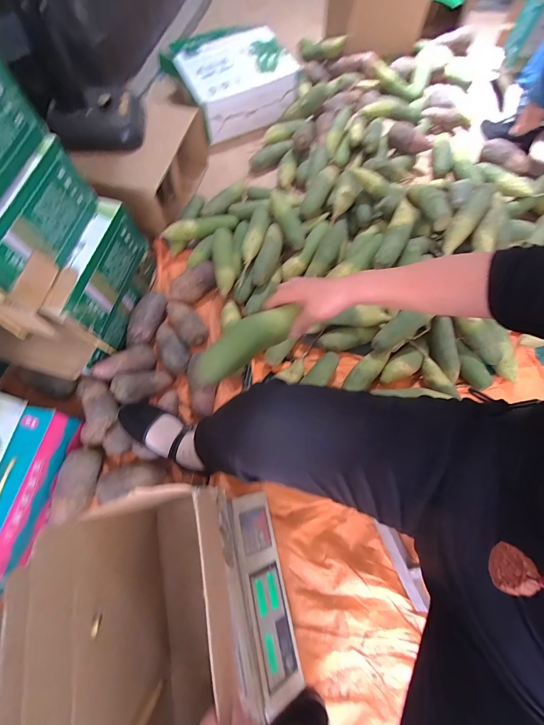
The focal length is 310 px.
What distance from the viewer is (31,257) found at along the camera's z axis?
1.702 feet

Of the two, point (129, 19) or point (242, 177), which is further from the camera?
point (129, 19)

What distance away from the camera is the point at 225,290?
0.811m

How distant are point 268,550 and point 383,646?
0.284 metres

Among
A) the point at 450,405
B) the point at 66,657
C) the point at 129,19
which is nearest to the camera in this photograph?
the point at 66,657

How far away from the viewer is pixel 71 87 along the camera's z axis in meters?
0.797

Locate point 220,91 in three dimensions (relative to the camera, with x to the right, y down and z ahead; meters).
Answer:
(-0.170, -0.902, 1.015)

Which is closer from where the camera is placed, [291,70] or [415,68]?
[291,70]

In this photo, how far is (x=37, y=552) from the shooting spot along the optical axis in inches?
10.75

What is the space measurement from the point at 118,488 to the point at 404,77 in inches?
67.60

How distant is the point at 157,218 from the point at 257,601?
95.5 centimetres

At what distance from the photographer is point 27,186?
0.494 meters

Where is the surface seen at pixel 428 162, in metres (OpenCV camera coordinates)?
(0.556, -0.712, 1.084)

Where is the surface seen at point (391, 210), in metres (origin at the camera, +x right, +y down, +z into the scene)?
(0.326, -0.414, 0.832)

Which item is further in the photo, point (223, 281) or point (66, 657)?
point (223, 281)

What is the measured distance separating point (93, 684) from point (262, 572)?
330 millimetres

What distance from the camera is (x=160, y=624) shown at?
1.666 ft

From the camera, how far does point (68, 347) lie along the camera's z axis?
68.6cm

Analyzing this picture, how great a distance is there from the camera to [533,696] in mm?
281

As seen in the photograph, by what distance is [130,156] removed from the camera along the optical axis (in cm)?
89.8

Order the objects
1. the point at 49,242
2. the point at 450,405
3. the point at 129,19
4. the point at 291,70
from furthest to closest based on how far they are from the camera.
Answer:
the point at 129,19, the point at 291,70, the point at 49,242, the point at 450,405

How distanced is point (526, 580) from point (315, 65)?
164.9 centimetres

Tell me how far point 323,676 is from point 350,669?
0.055m
